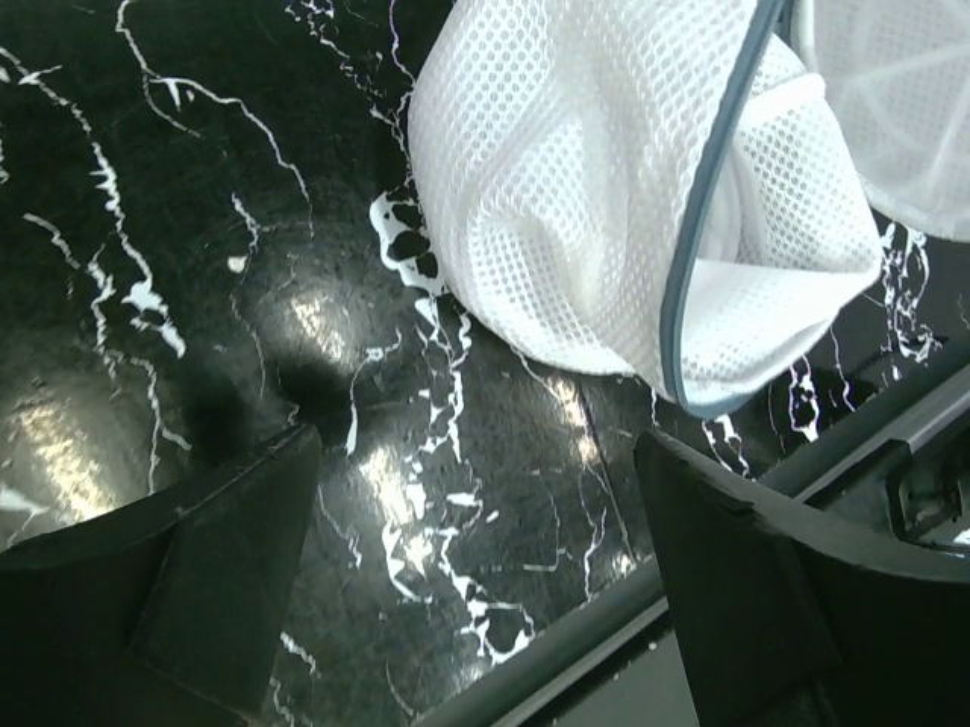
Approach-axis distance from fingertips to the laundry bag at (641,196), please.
65 millimeters or so.

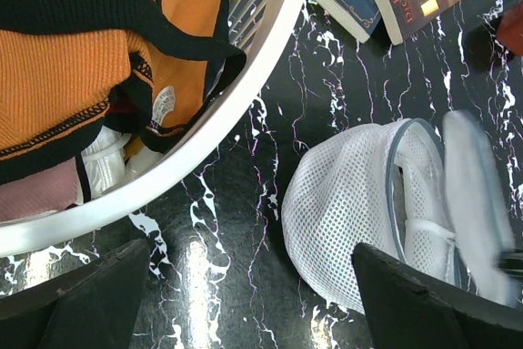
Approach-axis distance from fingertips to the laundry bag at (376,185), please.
107 millimeters or so.

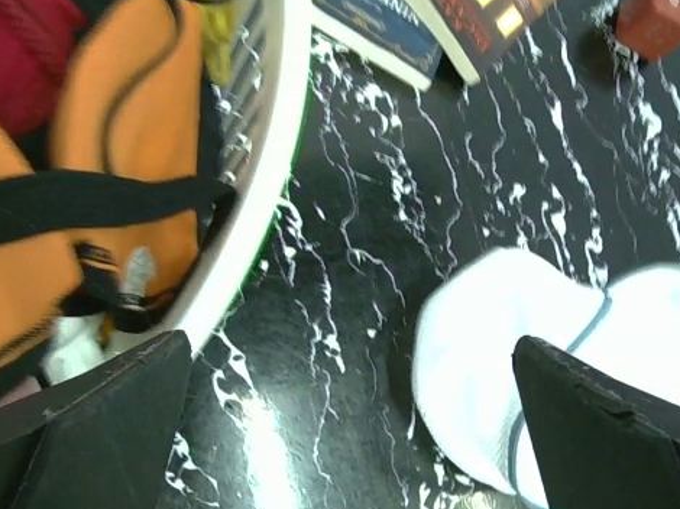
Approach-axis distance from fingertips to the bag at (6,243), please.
30 millimeters or so.

